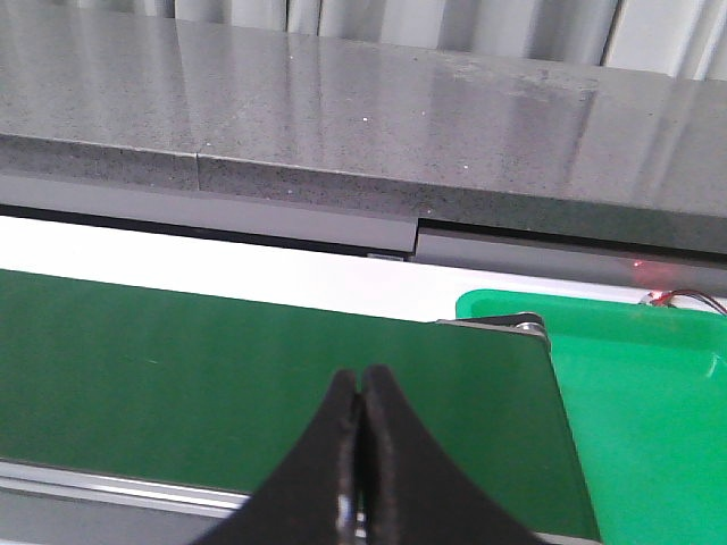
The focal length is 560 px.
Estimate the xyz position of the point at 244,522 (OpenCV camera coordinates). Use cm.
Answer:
(-1.3, 3.0, 6.3)

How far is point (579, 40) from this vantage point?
3.459 feet

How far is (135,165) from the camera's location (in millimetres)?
547

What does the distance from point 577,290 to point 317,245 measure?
0.274 meters

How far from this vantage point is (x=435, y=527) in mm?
62

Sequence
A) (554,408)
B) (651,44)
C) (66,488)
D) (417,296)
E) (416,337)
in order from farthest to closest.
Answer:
(651,44) > (417,296) > (416,337) > (554,408) > (66,488)

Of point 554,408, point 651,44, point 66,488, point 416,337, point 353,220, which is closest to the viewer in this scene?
point 66,488

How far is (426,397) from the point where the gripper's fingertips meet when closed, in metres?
0.226

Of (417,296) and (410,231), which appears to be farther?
(410,231)

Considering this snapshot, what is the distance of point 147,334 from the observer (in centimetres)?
35.8

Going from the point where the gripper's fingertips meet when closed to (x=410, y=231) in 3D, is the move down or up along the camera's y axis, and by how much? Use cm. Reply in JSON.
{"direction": "up", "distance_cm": 6.1}

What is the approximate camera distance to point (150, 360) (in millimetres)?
339

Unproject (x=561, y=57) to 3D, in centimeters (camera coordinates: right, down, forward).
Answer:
(38.4, -38.4, 107.2)

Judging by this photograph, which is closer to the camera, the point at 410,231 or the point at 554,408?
the point at 554,408

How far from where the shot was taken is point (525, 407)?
33.5 centimetres

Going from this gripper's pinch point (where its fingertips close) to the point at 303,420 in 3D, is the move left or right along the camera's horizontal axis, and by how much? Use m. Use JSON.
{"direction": "left", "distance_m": 0.034}

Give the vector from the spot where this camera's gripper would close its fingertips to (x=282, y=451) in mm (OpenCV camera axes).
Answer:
(-43, 68, 177)

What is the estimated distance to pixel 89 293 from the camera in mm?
386

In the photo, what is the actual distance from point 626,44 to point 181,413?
1.050m

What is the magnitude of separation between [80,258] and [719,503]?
55.9cm

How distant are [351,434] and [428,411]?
250 mm

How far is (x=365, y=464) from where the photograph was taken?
0.304 ft

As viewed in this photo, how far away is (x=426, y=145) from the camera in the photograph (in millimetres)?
623

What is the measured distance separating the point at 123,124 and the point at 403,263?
0.328 meters

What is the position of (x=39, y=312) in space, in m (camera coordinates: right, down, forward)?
(-0.208, 0.035, 0.366)

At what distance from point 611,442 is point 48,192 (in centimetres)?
57.5

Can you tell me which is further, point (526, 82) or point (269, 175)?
point (526, 82)
